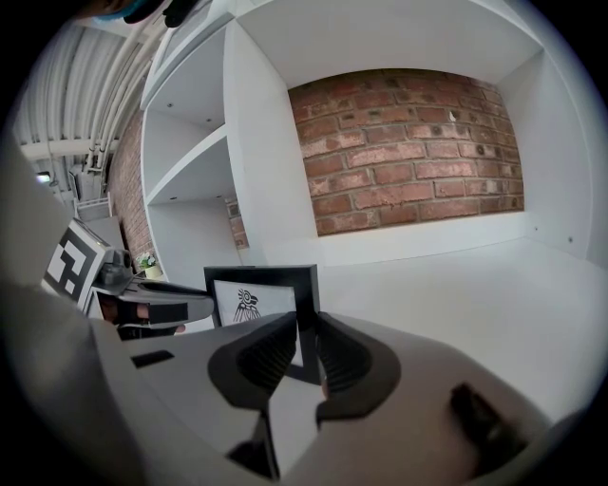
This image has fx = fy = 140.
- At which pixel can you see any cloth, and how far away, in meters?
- I can't spot any cloth.
- So is pixel (244, 235) further from the camera than 0.2 m, would you say? Reply YES or NO.
- YES
- Tell me: the red brick wall @ (408, 142) or pixel (260, 167), which is nearer the camera?
- Pixel (260, 167) is closest.
